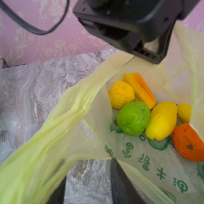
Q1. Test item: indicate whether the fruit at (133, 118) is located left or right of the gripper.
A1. right

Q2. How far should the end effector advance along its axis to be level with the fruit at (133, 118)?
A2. 140 millimetres

